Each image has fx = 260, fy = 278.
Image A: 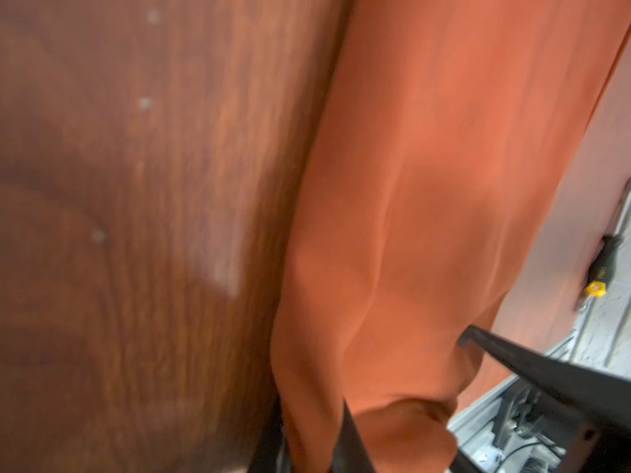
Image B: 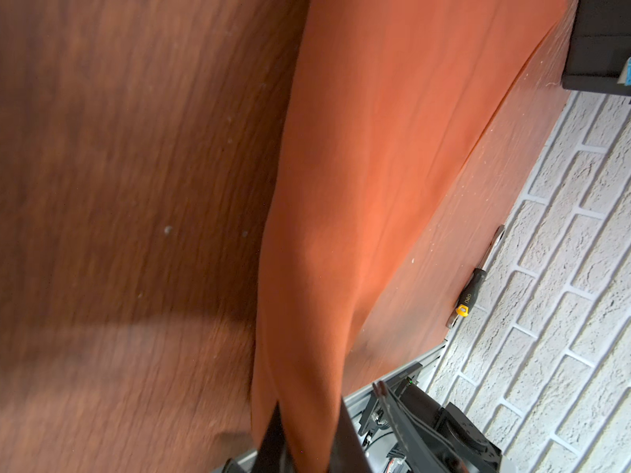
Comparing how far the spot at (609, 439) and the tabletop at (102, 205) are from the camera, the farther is the spot at (609, 439).
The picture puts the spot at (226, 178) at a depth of 4 in.
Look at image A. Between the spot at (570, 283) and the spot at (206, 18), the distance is 20 in.
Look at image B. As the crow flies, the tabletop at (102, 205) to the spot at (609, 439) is 32 in.
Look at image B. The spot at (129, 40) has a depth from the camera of 3 in.
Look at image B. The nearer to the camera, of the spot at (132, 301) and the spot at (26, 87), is the spot at (26, 87).
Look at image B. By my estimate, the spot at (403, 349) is 15 in from the camera.
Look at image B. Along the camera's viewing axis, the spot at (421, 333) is 17 in out.
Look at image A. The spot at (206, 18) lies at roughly 2 in from the camera.
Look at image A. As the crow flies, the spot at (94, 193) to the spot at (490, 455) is 18 in.
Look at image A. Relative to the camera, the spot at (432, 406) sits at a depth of 6 in.
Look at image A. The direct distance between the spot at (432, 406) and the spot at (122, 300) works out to 7 in.
